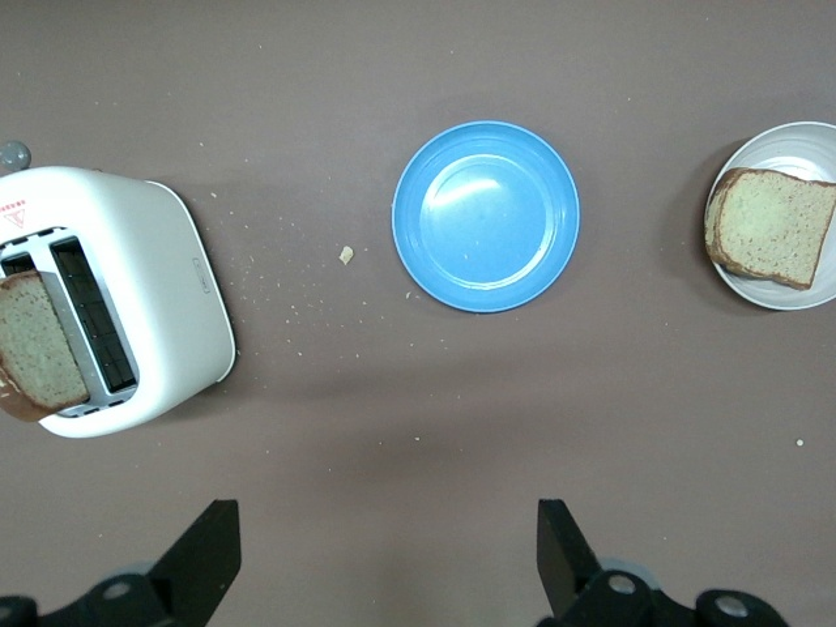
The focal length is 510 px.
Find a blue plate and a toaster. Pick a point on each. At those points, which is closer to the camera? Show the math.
Blue plate: pixel (486, 208), depth ≈ 54.4 cm
Toaster: pixel (111, 242), depth ≈ 40.1 cm
Compare the depths: 40.1 < 54.4
Closer to the camera: toaster
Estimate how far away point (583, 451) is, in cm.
59.2
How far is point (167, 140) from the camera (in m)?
0.540
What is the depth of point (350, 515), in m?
0.601
